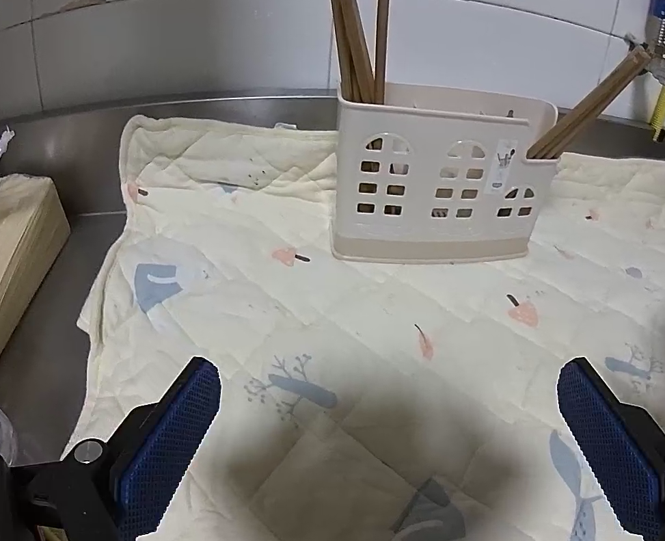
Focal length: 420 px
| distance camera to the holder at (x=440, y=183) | 30.2cm. |
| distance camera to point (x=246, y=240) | 35.5cm. |
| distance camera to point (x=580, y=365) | 9.1cm. |
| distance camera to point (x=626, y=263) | 35.6cm. |
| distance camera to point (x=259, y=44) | 34.4cm. |
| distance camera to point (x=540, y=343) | 28.1cm. |
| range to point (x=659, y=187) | 43.0cm. |
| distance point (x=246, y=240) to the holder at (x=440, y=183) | 16.8cm. |
